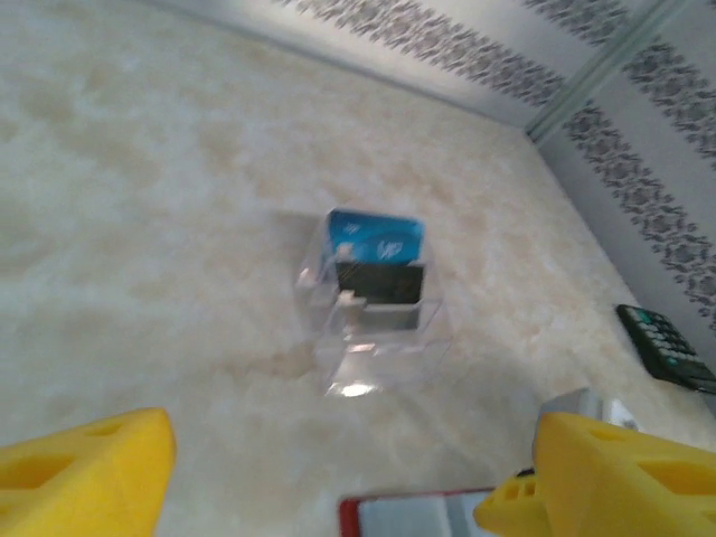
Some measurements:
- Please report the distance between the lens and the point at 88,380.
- 9.7 inches, roughly.
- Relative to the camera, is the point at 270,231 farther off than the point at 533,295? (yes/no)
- No
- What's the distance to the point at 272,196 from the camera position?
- The camera is 15.9 inches from the point at 272,196.
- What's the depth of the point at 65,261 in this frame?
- I'd estimate 11.0 inches.
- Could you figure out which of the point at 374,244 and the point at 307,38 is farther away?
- Looks like the point at 307,38.
